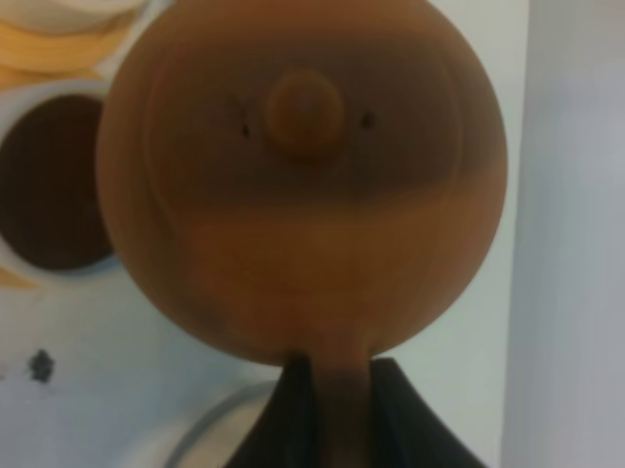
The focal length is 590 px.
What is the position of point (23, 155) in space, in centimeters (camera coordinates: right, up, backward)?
(-7.2, 2.0, -14.9)

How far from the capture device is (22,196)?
15.0 cm

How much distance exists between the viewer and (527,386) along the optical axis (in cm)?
48.1

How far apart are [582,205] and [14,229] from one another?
0.41 meters

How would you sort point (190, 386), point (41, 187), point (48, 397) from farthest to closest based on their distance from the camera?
point (190, 386) > point (48, 397) > point (41, 187)

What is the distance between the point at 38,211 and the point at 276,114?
0.07 meters

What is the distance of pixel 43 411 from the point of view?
0.20 meters

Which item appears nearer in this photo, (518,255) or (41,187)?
(41,187)

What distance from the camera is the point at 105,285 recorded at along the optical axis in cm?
21.1

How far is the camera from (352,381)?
10.0 cm

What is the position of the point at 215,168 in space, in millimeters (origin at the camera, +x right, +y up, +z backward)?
(-21, 15, -128)

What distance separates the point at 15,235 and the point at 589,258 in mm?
411

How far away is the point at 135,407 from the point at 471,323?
0.886 feet

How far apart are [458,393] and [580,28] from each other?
11.03 inches

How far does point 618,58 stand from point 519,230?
141 millimetres

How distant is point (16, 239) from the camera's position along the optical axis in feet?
0.49

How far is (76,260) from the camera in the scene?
0.535 feet

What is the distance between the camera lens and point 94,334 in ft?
0.69

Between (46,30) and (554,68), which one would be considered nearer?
(46,30)

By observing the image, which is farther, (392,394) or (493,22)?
(493,22)

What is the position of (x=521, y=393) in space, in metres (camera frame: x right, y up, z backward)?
(0.172, -0.128, -0.484)

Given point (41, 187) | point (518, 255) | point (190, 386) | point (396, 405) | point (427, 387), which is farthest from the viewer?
point (518, 255)

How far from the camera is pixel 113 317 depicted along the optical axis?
21.5 cm
